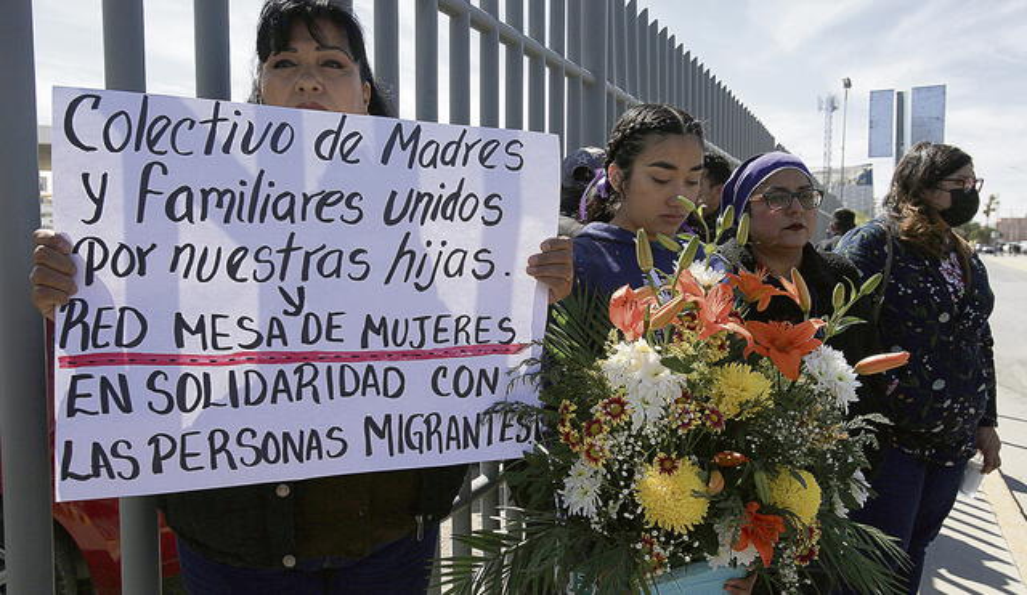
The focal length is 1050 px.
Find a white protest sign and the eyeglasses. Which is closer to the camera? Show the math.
White protest sign: at (289, 291), depth ~ 148.9 cm
Eyeglasses: at (788, 196), depth ~ 201.6 cm
Depths: 148.9 < 201.6
Closer: white protest sign
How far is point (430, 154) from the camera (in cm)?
156.1
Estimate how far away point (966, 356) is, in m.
2.196
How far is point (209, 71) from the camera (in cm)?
159.8
